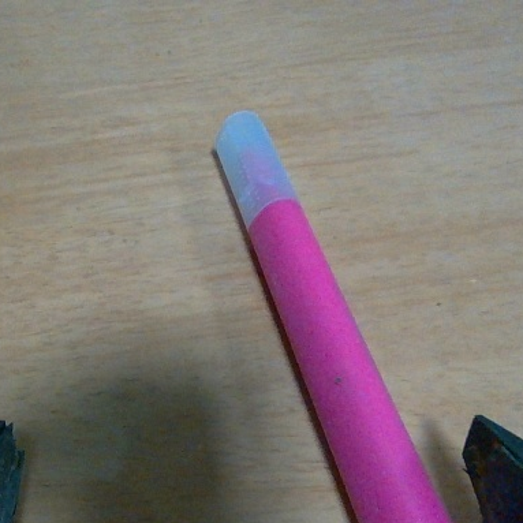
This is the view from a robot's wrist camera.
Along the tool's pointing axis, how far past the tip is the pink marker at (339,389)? 1 cm
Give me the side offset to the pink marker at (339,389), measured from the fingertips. right by 2 cm
